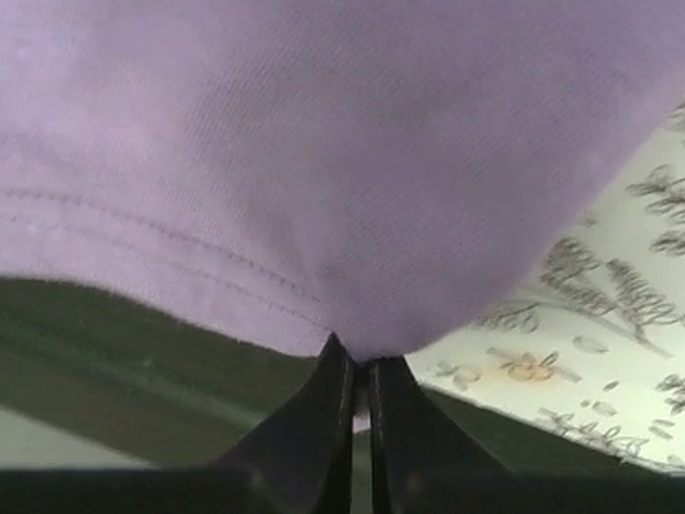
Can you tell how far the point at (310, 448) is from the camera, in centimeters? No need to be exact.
9

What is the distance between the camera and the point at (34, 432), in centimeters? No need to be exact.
28

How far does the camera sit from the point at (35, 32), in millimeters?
116

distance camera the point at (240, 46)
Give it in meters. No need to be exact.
0.11

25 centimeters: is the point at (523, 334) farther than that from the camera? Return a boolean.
false

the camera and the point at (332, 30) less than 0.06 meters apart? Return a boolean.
false

